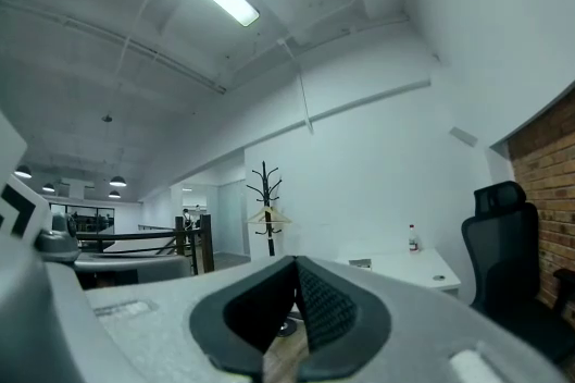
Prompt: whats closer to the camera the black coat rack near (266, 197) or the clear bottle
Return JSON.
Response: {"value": "clear bottle"}

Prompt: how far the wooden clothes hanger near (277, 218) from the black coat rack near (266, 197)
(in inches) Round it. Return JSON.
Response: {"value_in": 9}

